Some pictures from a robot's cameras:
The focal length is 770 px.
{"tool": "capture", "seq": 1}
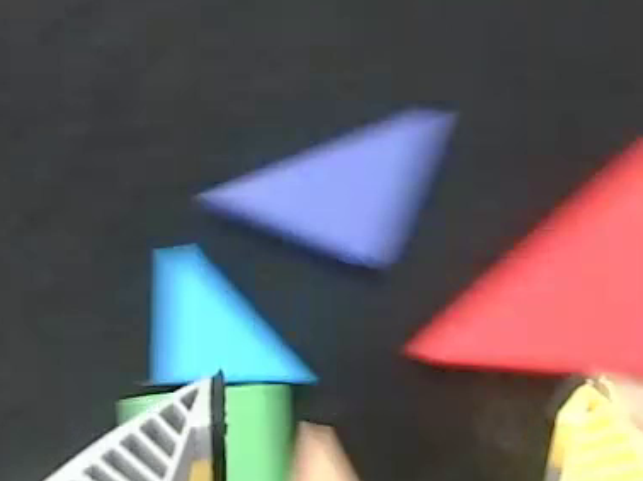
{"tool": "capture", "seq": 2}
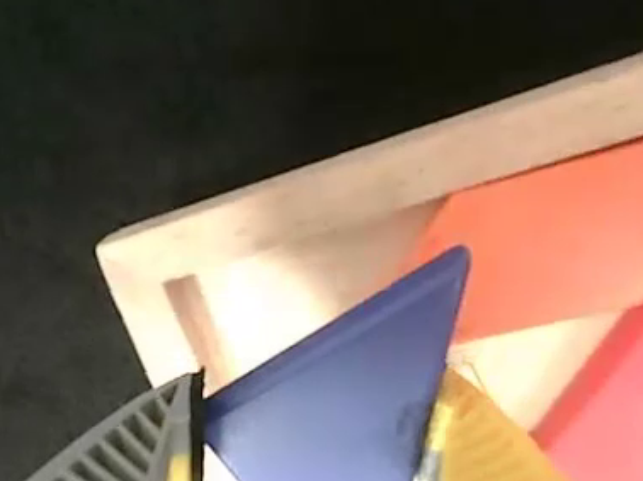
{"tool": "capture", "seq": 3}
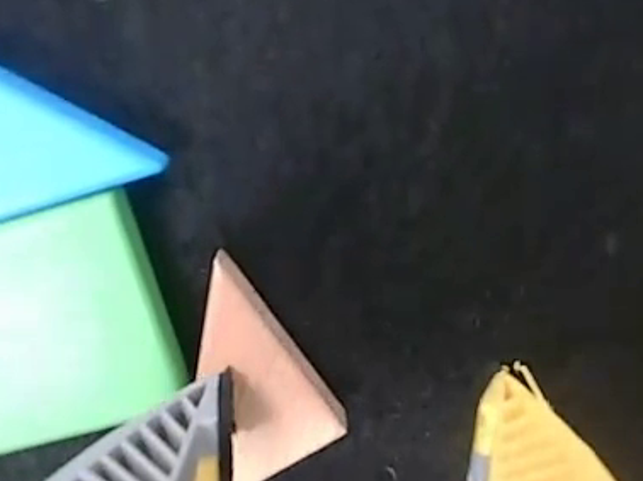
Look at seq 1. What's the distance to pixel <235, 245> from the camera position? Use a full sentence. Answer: The distance between the lens and pixel <235, 245> is 20.5 centimeters.
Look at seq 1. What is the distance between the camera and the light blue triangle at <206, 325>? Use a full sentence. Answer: The light blue triangle at <206, 325> sits 19.6 centimeters from the camera.
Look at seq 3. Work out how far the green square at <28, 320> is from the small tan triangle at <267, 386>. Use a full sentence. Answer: In the real scene, the green square at <28, 320> and the small tan triangle at <267, 386> are separated by 3.8 centimeters, point to point.
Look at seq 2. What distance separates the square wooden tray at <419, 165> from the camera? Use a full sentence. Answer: The square wooden tray at <419, 165> lies at roughly 12.3 centimeters from the camera.
